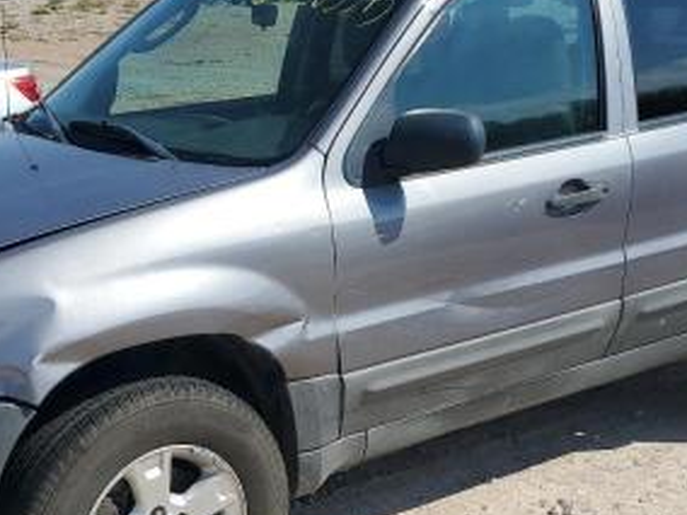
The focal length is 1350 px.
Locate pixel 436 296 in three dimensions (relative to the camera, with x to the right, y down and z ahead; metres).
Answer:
(0.26, 0.11, 3.85)

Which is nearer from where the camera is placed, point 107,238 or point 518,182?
point 107,238

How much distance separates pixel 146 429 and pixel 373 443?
2.86 ft

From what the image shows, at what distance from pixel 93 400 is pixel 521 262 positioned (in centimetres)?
145

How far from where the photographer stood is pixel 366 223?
3.67 m

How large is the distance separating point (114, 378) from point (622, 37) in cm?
204

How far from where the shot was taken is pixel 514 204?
3.99 metres

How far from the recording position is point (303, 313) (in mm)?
3564

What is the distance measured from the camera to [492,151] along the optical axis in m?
4.00

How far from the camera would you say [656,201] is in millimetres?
4410

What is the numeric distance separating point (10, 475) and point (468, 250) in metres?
1.47

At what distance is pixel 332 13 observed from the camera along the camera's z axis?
410cm

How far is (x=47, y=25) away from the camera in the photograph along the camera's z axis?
83.7ft

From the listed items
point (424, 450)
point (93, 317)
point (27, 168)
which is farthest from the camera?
point (424, 450)

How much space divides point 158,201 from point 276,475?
778 mm

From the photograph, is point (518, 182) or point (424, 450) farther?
point (424, 450)

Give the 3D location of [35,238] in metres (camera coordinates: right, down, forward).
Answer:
(-0.74, -0.05, 3.21)

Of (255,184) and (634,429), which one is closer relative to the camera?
(255,184)

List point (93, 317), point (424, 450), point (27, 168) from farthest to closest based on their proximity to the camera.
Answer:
1. point (424, 450)
2. point (27, 168)
3. point (93, 317)

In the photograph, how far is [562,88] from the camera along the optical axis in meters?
4.22

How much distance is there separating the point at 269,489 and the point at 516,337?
3.27ft

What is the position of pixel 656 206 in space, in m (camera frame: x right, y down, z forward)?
(1.01, -0.16, 4.41)

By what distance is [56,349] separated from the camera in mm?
3091
